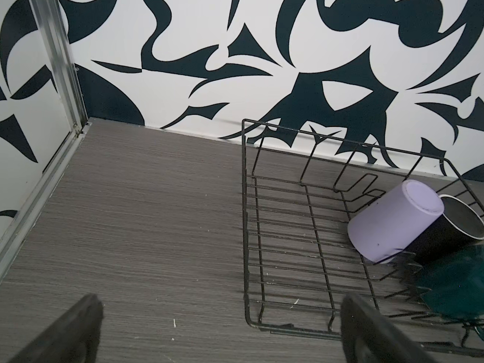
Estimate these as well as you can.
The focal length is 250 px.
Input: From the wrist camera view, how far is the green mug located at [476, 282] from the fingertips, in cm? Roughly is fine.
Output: 44 centimeters
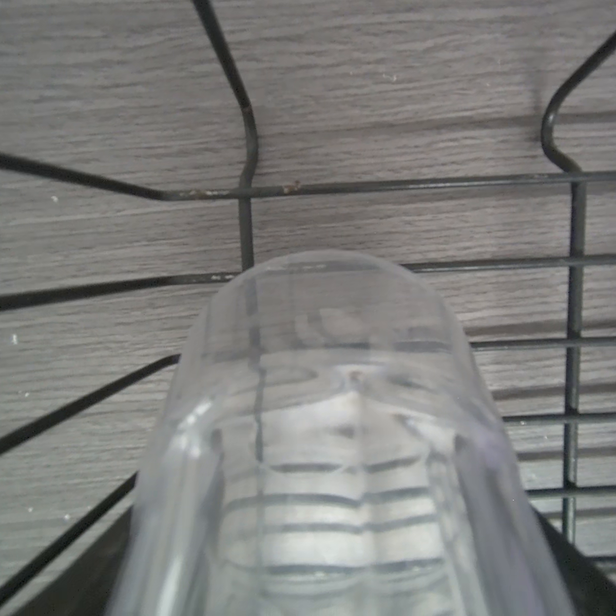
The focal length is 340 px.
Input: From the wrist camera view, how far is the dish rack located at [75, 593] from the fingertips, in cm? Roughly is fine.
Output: 6 centimeters
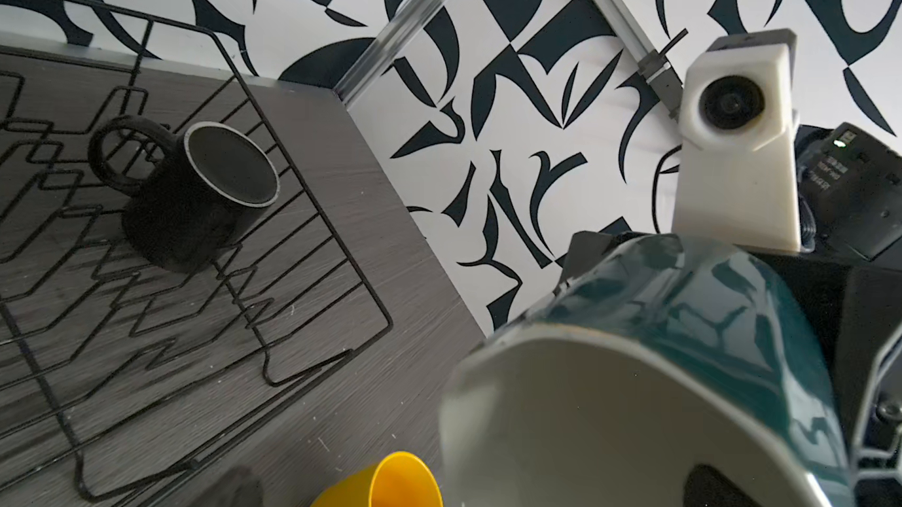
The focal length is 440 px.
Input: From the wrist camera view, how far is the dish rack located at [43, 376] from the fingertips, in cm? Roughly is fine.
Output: 33 centimeters
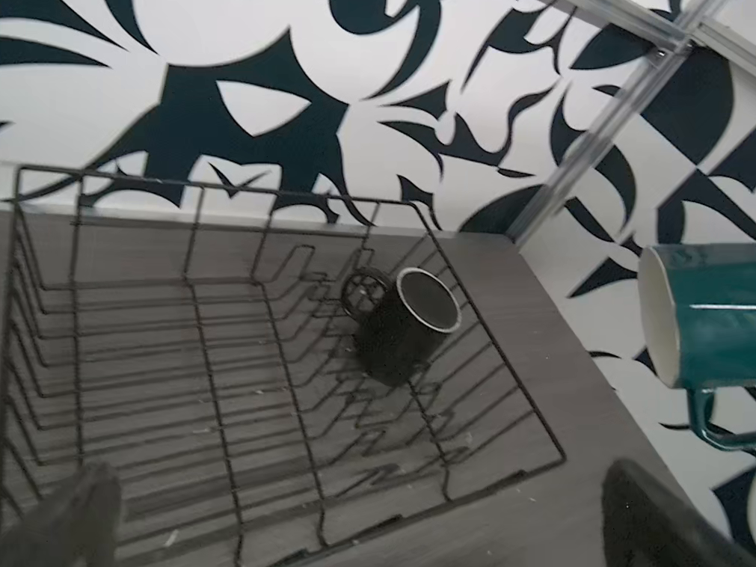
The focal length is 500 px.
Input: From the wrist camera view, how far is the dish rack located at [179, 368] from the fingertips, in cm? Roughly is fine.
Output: 43 centimeters
